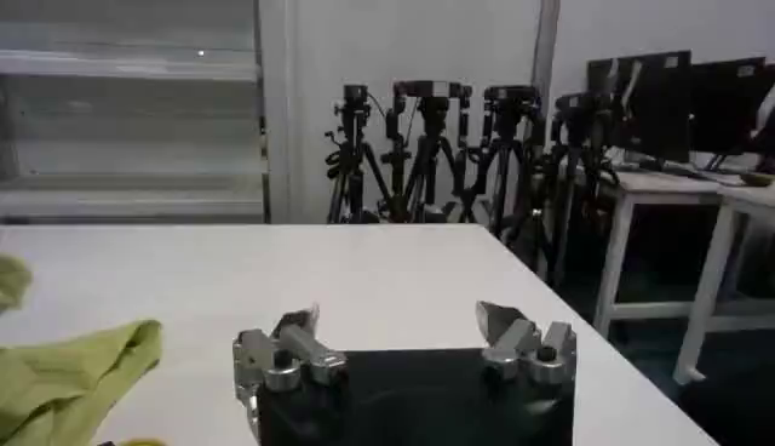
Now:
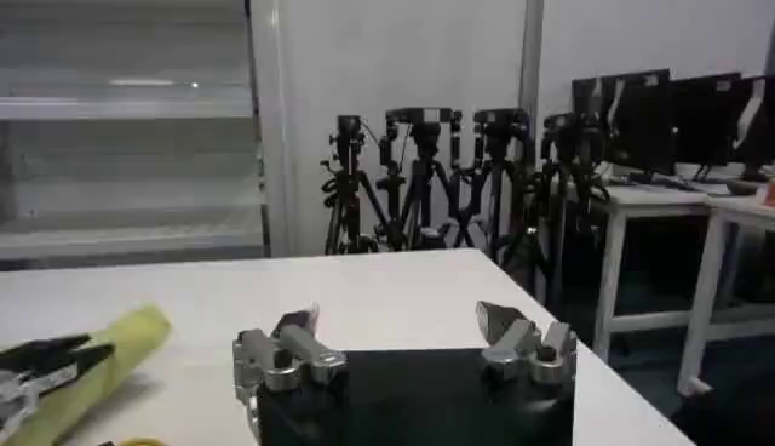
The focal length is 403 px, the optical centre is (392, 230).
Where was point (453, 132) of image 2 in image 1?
[462, 109]
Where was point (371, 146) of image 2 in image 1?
[377, 117]
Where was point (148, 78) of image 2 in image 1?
[152, 38]
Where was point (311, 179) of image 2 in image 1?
[315, 149]
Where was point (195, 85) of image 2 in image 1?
[199, 49]
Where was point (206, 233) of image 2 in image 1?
[206, 199]
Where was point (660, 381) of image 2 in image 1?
[659, 369]
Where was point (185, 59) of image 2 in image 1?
[190, 21]
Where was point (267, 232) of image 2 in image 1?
[267, 201]
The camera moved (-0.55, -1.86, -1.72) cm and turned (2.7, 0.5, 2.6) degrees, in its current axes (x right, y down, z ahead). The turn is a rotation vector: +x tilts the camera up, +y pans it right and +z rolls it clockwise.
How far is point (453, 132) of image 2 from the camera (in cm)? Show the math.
Same point in image 1: (462, 109)
Lens distortion: small
Corrected for the turn = (462, 109) rotated by (-2.7, -0.5, -2.6) degrees = (452, 127)
Shift in y = 127 - 132 = -5 px, too small to triangulate
Depth ~ 146.1 cm
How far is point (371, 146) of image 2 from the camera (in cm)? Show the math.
Same point in image 1: (377, 117)
Lens distortion: small
Corrected for the turn = (377, 117) rotated by (-2.7, -0.5, -2.6) degrees = (369, 138)
Shift in y = 138 - 146 = -8 px, too small to triangulate
Depth ~ 174.5 cm
